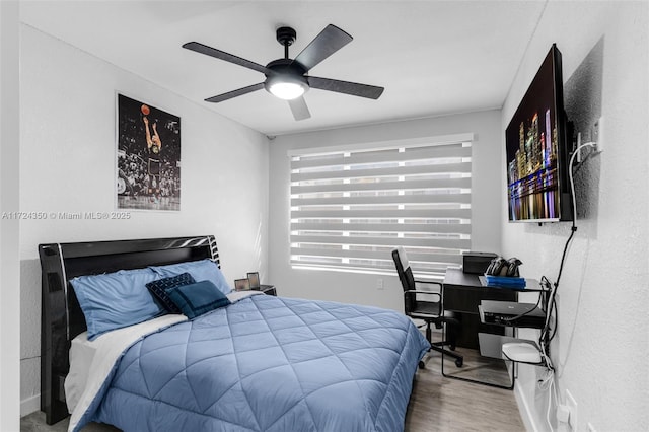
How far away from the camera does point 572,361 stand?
4.67ft

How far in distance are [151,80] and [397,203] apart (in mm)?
2922

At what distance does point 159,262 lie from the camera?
3.04 metres

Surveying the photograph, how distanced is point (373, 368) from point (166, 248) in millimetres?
2223

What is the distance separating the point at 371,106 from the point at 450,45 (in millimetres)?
1321

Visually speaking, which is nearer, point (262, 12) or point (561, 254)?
point (561, 254)

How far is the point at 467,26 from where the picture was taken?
2.24 meters

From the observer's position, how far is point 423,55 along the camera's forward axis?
8.54ft

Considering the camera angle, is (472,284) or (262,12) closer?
(262,12)

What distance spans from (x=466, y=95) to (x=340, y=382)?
301 centimetres

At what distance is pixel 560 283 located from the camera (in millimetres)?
1620

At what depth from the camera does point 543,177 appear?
1523 mm

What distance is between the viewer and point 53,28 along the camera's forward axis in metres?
2.28

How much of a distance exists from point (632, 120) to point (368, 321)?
1899mm

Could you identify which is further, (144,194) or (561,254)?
(144,194)

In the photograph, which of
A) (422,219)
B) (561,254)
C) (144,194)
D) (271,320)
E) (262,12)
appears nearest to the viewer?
(561,254)

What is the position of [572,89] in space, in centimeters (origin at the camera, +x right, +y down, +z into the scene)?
(111, -57, 153)

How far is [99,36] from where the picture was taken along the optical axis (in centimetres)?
236

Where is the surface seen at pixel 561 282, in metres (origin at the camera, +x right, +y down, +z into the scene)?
(1.12, 0.31, 1.60)

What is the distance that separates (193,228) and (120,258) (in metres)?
0.93

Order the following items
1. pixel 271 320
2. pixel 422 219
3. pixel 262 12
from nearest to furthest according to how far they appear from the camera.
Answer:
pixel 262 12, pixel 271 320, pixel 422 219

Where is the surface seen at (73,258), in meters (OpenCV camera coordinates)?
(-1.75, 0.29, 2.37)

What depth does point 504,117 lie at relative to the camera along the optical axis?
11.6ft
